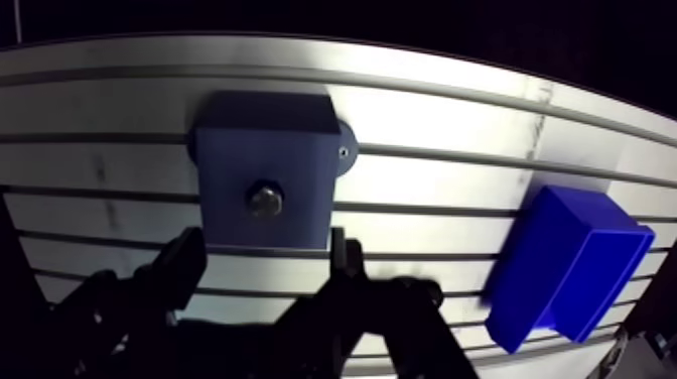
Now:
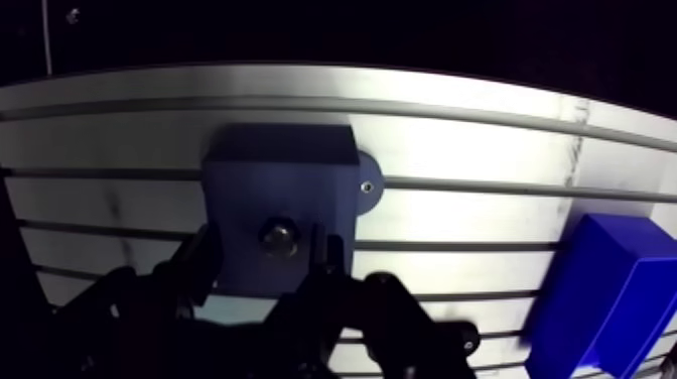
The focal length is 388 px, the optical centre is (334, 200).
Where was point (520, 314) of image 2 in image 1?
[481, 276]
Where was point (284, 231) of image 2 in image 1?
[271, 192]
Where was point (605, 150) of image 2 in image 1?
[566, 129]
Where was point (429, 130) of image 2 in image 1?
[402, 102]
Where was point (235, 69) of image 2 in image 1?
[223, 40]
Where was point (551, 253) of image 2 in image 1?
[511, 220]
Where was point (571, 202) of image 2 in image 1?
[532, 173]
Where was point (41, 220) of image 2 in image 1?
[26, 185]
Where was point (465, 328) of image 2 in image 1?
[431, 287]
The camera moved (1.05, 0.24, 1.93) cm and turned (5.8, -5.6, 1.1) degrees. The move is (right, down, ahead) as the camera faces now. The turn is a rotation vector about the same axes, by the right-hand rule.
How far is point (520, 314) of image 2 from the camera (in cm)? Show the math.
Same point in image 1: (481, 276)
Lens distortion: too large to triangulate
Depth by eye ≈ 31.5 cm
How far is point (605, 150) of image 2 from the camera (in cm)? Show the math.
Same point in image 1: (566, 129)
Lens distortion: too large to triangulate
Depth by eye ≈ 24.5 cm
